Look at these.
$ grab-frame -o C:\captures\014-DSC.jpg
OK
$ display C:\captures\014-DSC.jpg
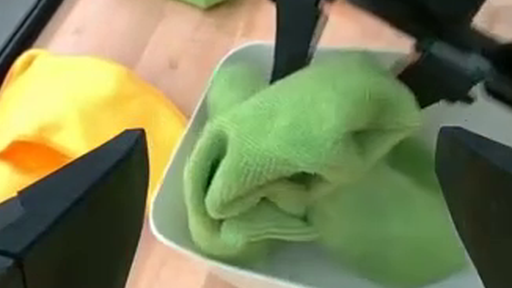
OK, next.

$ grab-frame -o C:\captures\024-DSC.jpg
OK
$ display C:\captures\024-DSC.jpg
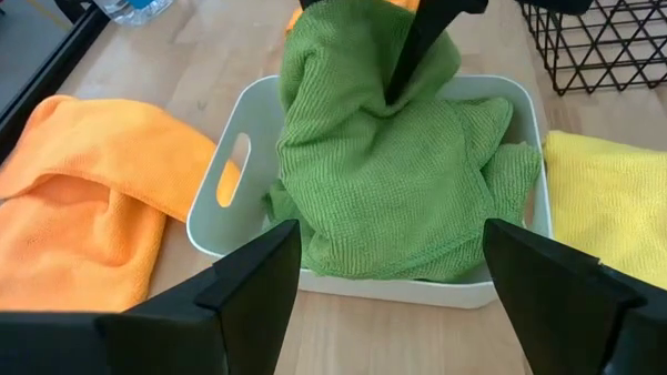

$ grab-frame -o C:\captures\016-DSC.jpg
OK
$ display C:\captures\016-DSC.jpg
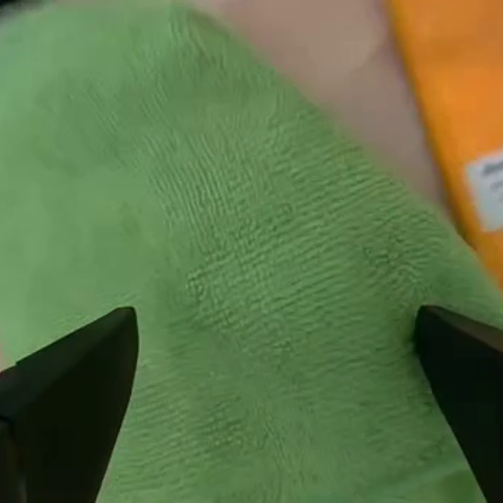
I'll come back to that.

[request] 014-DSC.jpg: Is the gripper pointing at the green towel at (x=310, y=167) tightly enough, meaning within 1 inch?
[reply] nope
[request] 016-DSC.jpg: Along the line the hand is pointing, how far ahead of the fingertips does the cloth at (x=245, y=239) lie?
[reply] 0.8 inches
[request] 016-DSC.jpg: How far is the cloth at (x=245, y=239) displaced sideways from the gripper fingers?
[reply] left: 0.3 inches
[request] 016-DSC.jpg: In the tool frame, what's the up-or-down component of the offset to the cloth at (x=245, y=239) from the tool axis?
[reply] up: 0.7 inches
